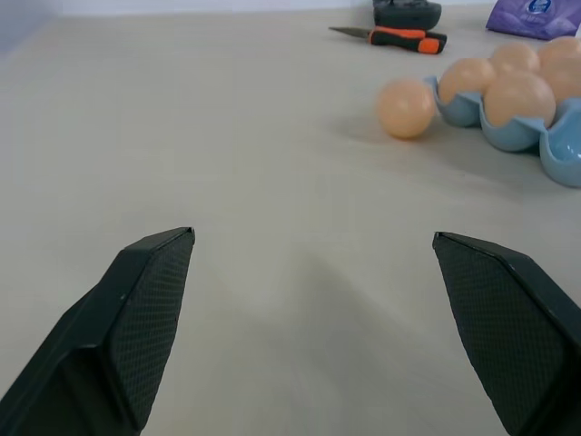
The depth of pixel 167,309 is 81 mm.
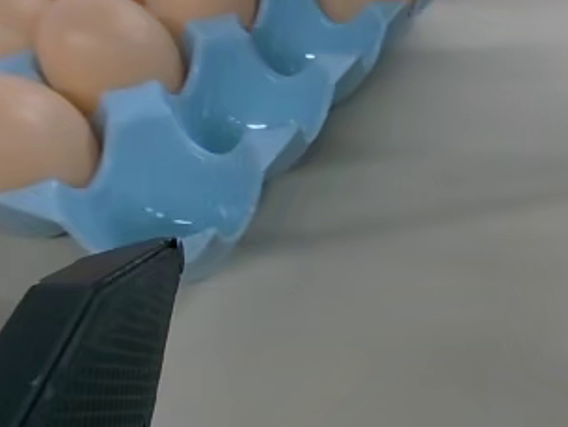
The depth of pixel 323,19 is 266 mm.
